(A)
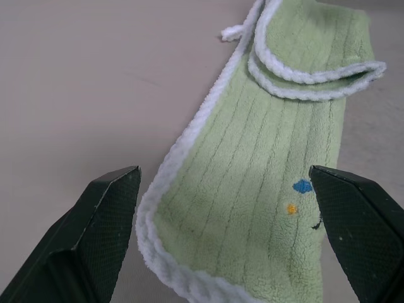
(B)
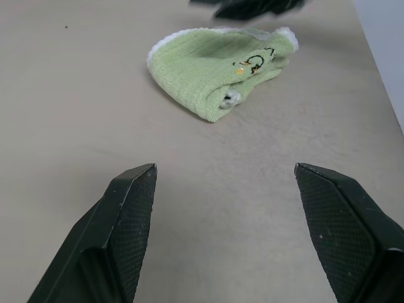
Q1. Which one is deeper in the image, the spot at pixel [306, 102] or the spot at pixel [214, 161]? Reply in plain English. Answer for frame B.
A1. The farther one is the spot at pixel [306, 102].

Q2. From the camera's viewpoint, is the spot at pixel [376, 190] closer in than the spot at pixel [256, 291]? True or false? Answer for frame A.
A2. True.

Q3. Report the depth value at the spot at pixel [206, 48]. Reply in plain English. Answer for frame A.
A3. Depth: 253 millimeters.

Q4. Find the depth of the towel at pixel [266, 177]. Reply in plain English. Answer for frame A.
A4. Its depth is about 166 millimeters.

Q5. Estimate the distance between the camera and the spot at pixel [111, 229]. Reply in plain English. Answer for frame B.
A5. Its depth is about 61 millimeters.

